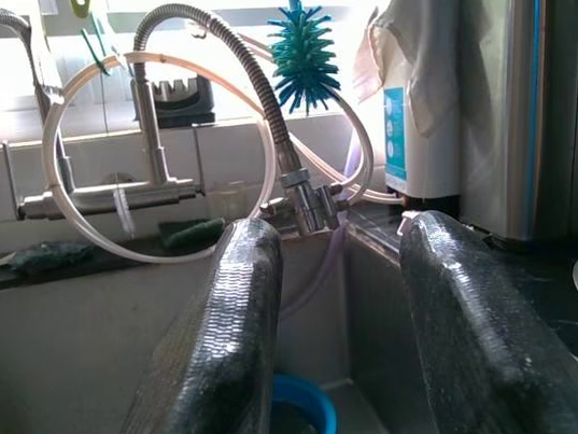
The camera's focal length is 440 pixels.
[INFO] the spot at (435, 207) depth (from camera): 46.1 cm.
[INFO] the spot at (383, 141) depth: 53.2 cm.
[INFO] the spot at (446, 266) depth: 7.4 cm.
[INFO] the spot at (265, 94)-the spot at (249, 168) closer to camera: The spot at (265, 94).
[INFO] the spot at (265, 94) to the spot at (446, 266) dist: 30.1 cm.
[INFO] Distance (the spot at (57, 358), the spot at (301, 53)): 40.7 cm.
